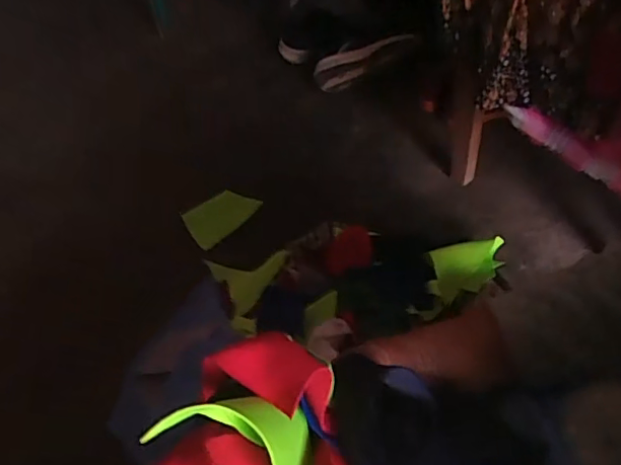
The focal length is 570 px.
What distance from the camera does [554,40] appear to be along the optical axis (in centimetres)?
68.6

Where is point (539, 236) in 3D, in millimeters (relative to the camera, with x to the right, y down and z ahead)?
(414, 7, 991)

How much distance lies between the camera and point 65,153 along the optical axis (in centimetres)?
136.5

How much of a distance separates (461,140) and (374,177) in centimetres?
18.9

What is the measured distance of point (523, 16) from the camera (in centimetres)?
70.2

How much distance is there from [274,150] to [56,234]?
45.8 centimetres

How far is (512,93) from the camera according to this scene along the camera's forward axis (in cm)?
79.7

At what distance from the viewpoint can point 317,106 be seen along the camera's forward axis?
1502 mm

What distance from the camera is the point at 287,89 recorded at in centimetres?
151.0

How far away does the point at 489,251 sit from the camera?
0.91 m

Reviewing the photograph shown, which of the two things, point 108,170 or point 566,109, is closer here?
point 566,109

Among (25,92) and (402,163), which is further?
(25,92)

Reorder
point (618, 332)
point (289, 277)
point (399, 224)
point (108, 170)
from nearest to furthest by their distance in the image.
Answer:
point (618, 332) < point (289, 277) < point (399, 224) < point (108, 170)

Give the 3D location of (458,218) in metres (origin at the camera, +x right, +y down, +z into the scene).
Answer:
(0.281, -0.027, 1.058)

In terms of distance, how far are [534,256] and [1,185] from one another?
1.08 meters

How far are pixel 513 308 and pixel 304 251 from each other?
1.963 feet

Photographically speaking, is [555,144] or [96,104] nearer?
[555,144]

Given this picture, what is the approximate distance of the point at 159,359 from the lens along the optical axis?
37.69 inches

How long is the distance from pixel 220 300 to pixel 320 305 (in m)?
0.21

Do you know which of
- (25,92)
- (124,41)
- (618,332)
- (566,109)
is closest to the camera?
(618,332)

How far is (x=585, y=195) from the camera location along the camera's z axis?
1.00 meters

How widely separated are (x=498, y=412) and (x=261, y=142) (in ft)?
2.96

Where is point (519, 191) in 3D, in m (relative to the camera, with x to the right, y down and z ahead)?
(0.390, -0.076, 1.027)
